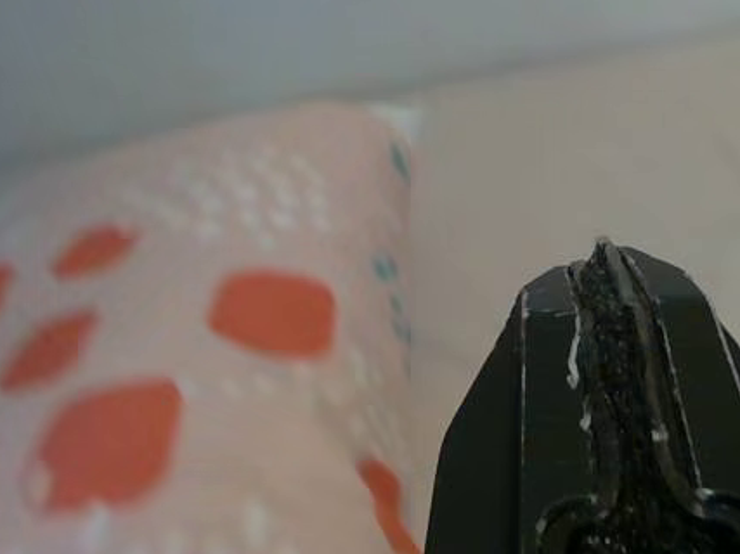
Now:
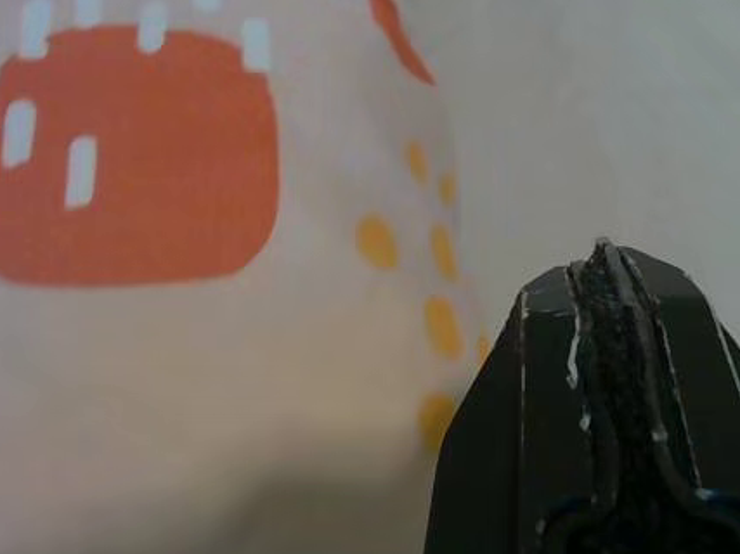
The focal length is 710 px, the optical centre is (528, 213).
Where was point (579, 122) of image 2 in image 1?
hidden
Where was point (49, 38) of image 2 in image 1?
out of view
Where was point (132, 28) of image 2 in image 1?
out of view
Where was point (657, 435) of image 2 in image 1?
on the gripper
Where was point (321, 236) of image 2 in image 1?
out of view
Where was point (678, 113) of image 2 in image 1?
hidden
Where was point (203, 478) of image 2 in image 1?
out of view
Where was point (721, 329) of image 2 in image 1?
on the gripper
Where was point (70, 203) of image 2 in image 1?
out of view
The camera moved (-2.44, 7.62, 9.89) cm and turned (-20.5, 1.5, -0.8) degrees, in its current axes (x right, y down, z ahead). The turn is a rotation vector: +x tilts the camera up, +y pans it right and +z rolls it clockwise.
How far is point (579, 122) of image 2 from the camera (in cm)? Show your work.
Same point in image 1: hidden, so can't triangulate
Estimated depth ≈ 33.9 cm
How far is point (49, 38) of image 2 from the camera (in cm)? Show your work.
Same point in image 1: out of view, so can't triangulate
Estimated depth ≈ 16.7 cm
